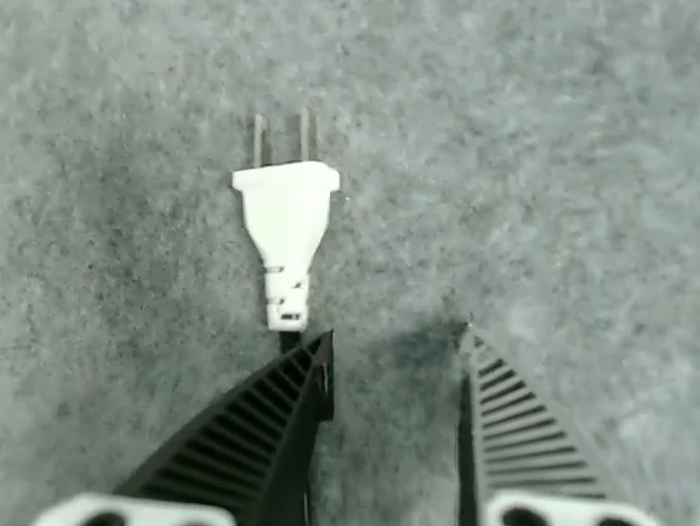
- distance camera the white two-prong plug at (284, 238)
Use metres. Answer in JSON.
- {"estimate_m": 0.12}
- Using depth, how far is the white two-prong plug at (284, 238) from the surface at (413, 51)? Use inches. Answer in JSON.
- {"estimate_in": 2}
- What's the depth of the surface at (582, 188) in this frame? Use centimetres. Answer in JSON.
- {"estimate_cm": 10}
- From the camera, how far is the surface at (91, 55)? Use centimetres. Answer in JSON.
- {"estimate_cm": 14}
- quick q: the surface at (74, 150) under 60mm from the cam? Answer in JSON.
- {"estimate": false}
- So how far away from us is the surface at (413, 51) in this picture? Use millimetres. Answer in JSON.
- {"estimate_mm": 113}
